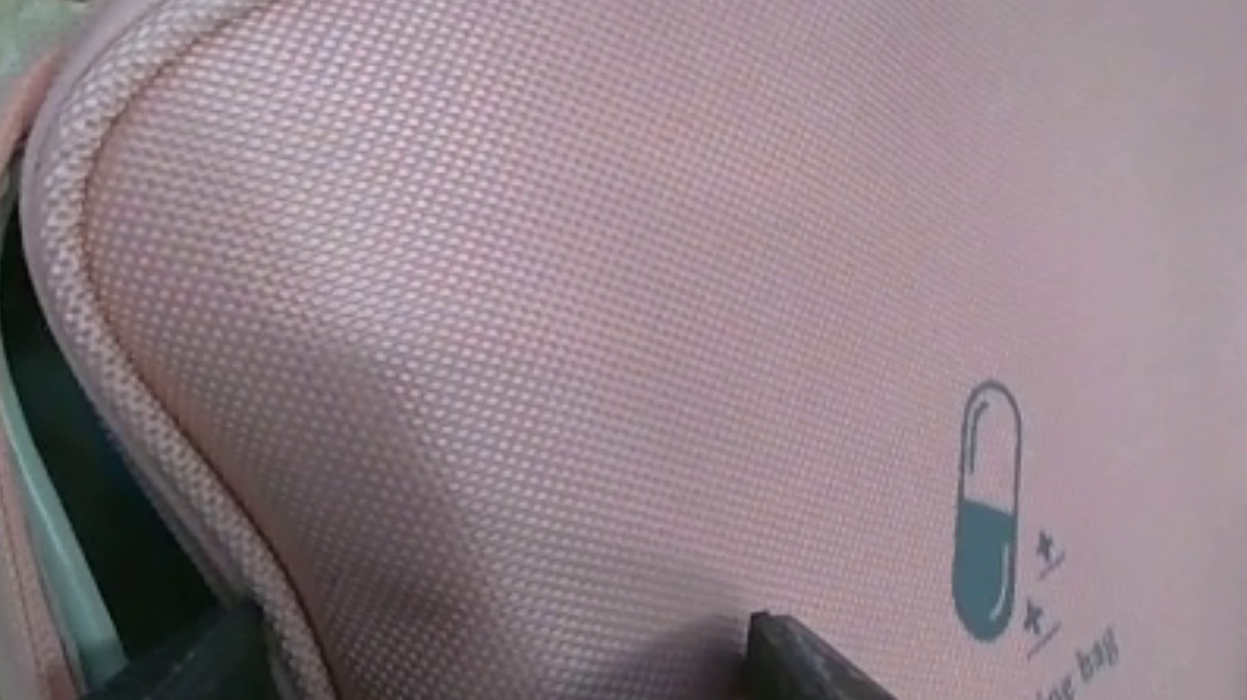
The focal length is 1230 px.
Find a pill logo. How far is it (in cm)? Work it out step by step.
Location: (994, 425)
Endpoints: (981, 638), (995, 381)
Apparent size = sqrt((995 - 981)^2 + (638 - 381)^2) = 257 px
Physical size ≈ 3.9 cm
Depth = focal length * physical size / apparent size = 1230 * 3.9 / 257 = 18.7 cm
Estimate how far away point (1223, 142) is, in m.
0.23
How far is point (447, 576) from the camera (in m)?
0.13
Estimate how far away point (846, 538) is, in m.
0.17
